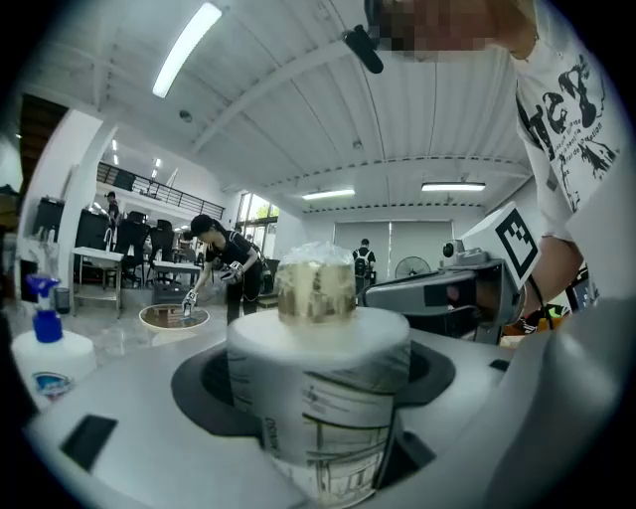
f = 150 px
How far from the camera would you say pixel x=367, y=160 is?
It's roughly 2.505 m from the lens.
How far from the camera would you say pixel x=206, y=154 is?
It's roughly 2.320 m from the lens.
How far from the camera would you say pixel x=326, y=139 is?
It's roughly 2.113 m from the lens.
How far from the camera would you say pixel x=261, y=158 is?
It's roughly 2.657 m from the lens.
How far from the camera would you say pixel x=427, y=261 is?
It's roughly 4.124 m from the lens.
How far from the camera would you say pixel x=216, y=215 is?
It's roughly 7.760 m from the lens.
